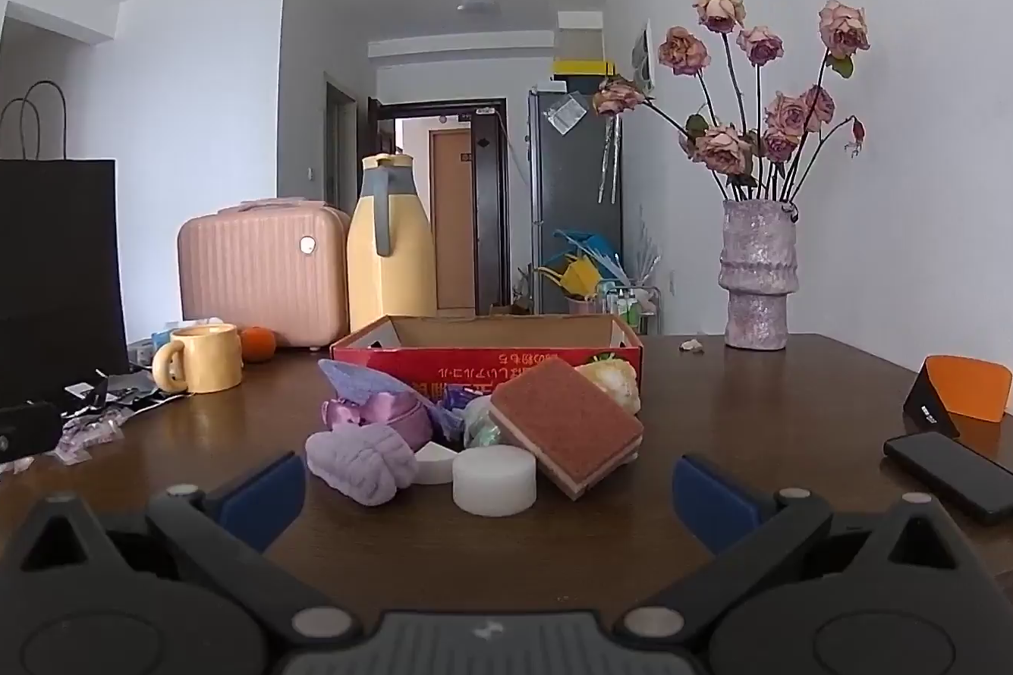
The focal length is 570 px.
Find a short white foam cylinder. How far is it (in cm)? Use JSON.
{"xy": [493, 479], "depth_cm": 37.2}
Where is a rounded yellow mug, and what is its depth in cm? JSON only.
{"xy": [201, 358], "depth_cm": 65.7}
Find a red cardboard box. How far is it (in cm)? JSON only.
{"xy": [481, 356], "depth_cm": 58.5}
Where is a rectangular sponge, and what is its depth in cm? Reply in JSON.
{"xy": [565, 424], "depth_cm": 40.1}
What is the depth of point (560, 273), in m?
3.257
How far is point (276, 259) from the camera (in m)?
0.875
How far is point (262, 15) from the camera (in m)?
2.804
